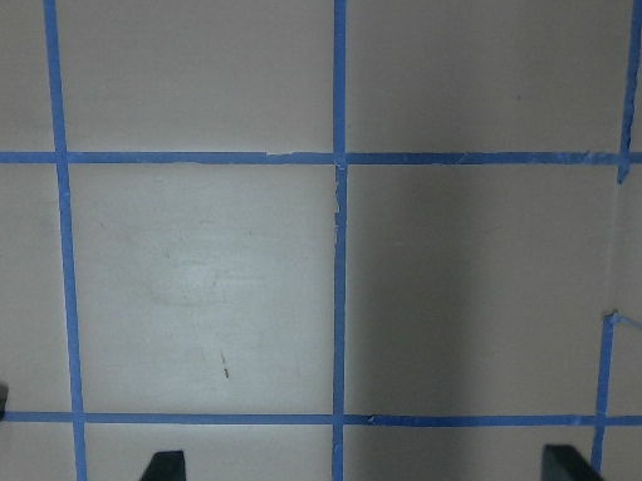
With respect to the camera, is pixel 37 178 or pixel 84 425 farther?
pixel 84 425

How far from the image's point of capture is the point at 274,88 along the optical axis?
49.2 centimetres

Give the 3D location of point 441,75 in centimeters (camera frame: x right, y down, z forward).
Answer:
(10.1, -13.8, 49.1)

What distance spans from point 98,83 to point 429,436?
42.8cm

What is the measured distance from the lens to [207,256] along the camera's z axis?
51.3cm

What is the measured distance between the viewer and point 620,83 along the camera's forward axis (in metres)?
0.49

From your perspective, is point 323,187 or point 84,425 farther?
point 84,425

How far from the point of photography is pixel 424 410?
535mm

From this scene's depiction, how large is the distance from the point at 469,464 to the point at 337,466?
12.3cm

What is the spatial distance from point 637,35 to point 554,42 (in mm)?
69

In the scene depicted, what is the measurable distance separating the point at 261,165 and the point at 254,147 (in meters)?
0.02

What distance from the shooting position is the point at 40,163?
1.641 feet

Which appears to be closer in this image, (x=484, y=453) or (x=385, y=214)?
(x=385, y=214)

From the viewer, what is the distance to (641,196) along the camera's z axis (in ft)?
1.66

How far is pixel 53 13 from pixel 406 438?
0.48 m

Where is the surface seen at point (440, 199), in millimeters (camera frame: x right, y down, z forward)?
(103, -36, 506)

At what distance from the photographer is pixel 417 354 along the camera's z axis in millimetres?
527

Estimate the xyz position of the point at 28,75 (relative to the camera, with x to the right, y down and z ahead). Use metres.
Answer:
(-0.246, -0.138, 0.489)

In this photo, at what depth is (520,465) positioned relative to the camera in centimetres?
54.3

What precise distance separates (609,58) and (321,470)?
0.44 meters

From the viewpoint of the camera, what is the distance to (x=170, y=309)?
1.707ft
